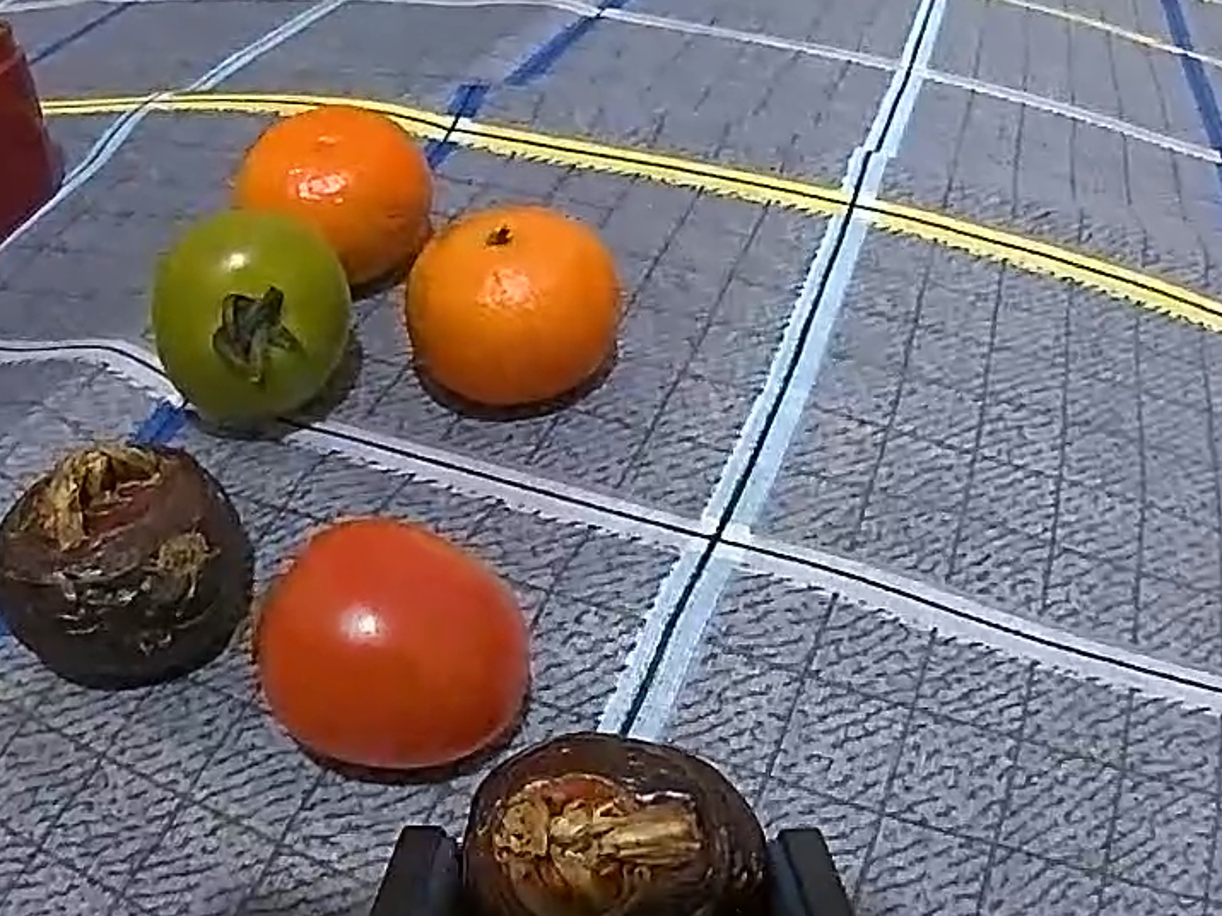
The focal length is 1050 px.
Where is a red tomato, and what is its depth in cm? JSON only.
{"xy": [390, 643], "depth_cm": 12.2}
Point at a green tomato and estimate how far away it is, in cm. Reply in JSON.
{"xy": [248, 311], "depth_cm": 16.0}
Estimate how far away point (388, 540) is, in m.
0.129
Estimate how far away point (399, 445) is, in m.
0.179
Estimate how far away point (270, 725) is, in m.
0.144
